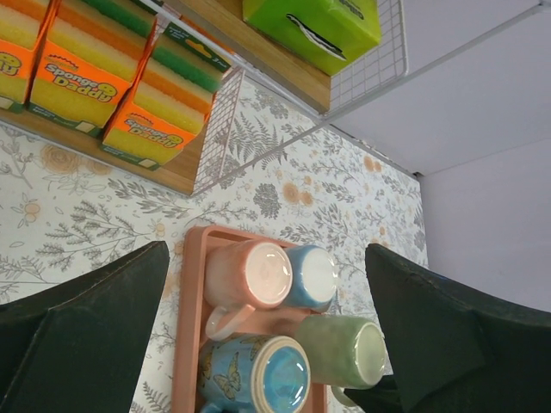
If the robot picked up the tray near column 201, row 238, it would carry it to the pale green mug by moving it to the right in the frame.
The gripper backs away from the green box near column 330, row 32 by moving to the left.
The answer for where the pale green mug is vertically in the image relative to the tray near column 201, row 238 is down.
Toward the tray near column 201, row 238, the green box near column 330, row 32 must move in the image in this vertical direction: down.
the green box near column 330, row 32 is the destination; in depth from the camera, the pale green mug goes closer
